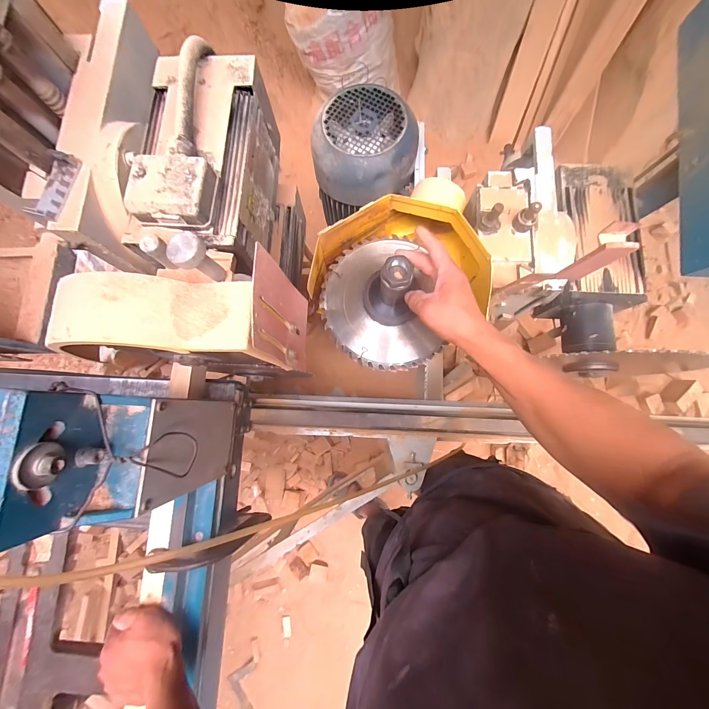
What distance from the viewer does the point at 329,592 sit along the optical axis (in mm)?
1204

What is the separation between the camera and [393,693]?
0.721 ft

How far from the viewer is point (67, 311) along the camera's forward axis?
27.2cm

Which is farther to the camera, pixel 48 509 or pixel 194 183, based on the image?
pixel 194 183

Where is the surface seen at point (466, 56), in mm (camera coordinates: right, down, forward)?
(430, -1145, 1177)

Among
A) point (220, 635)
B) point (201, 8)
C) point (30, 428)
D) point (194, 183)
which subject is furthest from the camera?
point (201, 8)

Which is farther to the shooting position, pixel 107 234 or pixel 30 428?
pixel 107 234

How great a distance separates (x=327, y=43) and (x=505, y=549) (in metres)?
1.632

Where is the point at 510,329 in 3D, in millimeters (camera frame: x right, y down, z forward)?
(573, -94, 1128)

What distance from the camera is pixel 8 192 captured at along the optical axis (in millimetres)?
340

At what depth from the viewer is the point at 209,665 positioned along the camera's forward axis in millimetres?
496

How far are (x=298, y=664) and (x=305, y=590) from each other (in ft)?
0.875

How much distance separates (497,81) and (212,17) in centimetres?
147.3

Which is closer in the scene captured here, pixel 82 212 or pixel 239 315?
pixel 239 315

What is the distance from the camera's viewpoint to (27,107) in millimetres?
335

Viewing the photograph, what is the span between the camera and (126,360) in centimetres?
119.1

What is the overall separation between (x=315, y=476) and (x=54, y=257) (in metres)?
1.087

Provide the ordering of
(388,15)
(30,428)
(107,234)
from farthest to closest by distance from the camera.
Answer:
1. (388,15)
2. (107,234)
3. (30,428)

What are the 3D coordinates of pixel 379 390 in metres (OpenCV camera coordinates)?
(0.084, 0.124, 1.054)

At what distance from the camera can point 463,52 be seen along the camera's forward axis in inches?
46.05

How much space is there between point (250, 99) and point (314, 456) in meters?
1.135

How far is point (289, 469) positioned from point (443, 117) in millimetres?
1676

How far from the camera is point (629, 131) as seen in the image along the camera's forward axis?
1.198 meters
